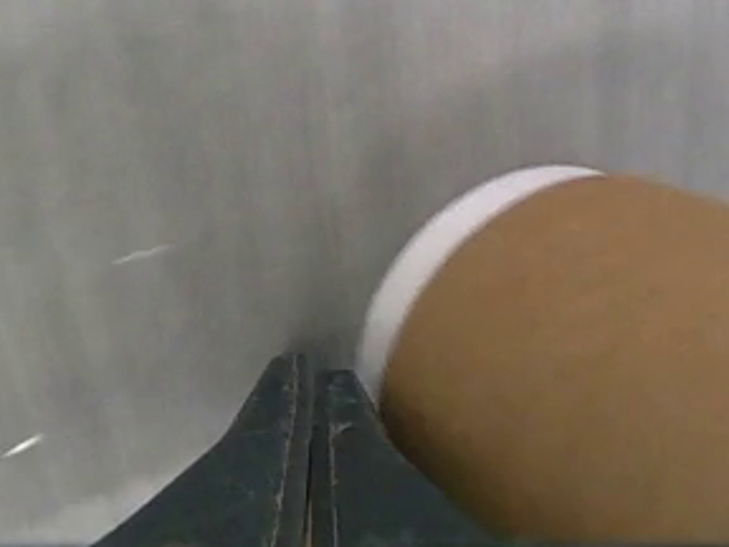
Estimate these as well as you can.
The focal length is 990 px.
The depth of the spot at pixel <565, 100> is 15.5 cm.
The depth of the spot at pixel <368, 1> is 13.3 cm.
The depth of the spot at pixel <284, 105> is 13.4 cm.
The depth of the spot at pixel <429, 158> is 14.8 cm.
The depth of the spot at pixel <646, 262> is 12.1 cm.
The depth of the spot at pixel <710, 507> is 9.3 cm.
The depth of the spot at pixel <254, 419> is 11.6 cm.
